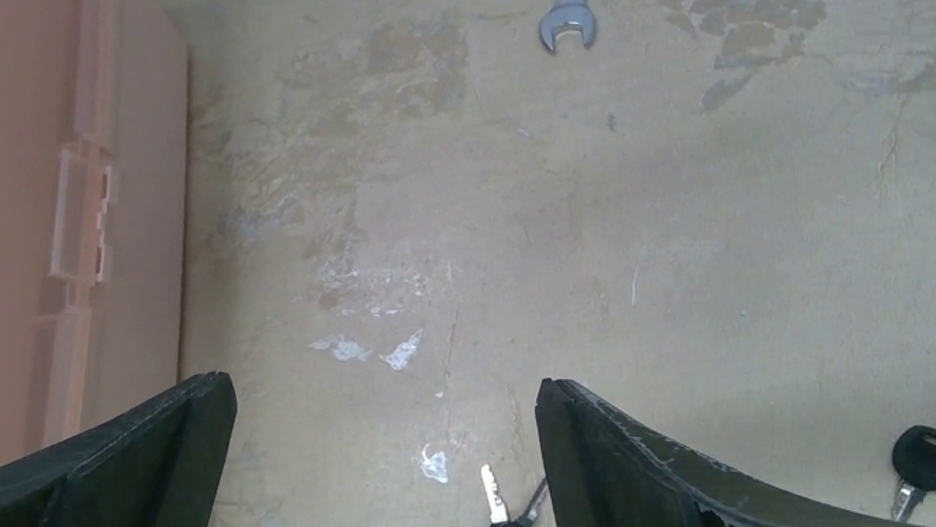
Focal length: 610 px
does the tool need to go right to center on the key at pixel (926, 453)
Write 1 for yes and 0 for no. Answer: 1
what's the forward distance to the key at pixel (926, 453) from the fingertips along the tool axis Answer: roughly 51 mm
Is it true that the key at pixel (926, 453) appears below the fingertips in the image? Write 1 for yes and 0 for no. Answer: 1
